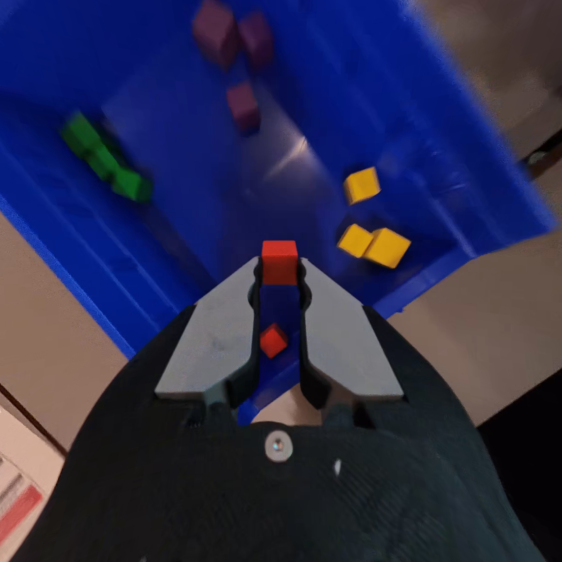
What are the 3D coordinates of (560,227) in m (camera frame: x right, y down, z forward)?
(0.246, -0.047, 0.208)

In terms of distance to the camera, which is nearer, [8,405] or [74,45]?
[74,45]

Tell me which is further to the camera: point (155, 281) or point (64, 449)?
point (64, 449)

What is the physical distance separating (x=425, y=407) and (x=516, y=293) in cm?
23.8

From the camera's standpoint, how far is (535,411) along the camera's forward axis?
1.036 feet

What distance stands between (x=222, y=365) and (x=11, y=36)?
234 millimetres

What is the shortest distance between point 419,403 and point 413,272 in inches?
5.25

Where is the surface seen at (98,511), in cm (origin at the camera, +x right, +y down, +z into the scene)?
(-3.2, 4.0, 4.1)

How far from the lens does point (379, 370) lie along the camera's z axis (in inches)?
2.74

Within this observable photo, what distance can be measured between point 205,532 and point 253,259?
102mm

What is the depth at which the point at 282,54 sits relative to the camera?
0.19 metres

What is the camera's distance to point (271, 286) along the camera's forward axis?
223mm

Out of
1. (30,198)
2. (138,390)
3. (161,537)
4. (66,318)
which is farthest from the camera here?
(66,318)

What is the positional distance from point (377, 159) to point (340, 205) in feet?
0.15

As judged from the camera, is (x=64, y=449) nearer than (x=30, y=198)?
No

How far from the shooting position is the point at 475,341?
0.732ft

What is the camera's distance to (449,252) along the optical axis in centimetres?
16.5

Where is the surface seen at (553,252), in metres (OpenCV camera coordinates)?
(0.242, -0.026, 0.211)

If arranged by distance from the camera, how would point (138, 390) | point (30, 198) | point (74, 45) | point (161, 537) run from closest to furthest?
point (161, 537) < point (138, 390) < point (30, 198) < point (74, 45)

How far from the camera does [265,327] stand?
8.96 inches

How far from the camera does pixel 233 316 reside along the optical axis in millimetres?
89

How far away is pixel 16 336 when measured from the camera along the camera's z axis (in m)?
0.24

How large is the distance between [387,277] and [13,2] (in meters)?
0.29
